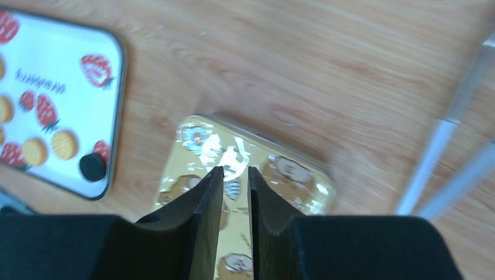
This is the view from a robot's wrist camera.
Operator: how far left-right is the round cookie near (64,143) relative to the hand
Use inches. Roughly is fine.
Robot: left 11
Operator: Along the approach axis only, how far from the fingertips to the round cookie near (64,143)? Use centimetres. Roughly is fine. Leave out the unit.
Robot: 18
